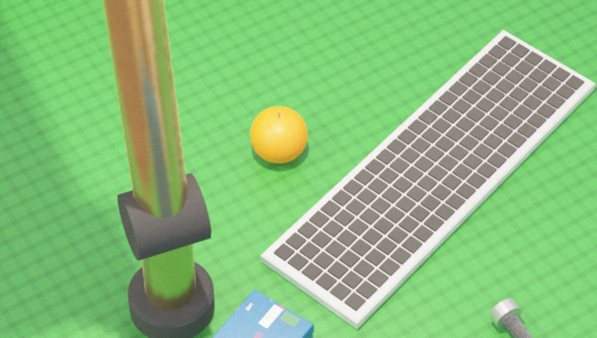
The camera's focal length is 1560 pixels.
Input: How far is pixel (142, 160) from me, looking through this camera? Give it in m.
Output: 1.4 m
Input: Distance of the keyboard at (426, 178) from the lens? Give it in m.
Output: 1.7 m
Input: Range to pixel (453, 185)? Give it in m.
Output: 1.7 m
